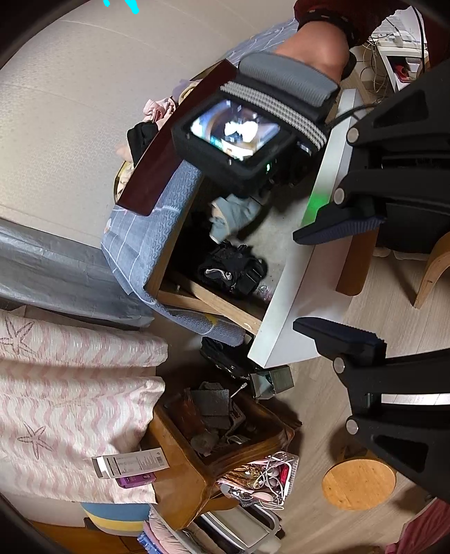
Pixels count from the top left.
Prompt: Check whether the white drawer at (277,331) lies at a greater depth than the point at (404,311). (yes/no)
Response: No

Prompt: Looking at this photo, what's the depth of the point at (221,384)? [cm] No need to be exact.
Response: 84 centimetres

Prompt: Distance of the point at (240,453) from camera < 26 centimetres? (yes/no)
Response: No

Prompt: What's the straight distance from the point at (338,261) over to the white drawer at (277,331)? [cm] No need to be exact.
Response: 8 centimetres

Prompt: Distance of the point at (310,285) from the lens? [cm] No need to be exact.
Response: 14 centimetres

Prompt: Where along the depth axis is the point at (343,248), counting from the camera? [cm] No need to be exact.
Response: 16 centimetres

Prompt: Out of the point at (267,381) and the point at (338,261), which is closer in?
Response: The point at (338,261)

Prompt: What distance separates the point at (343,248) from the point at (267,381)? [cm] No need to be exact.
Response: 72 centimetres

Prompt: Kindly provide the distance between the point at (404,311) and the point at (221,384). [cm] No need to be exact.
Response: 79 centimetres

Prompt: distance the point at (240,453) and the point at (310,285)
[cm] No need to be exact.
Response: 62 centimetres

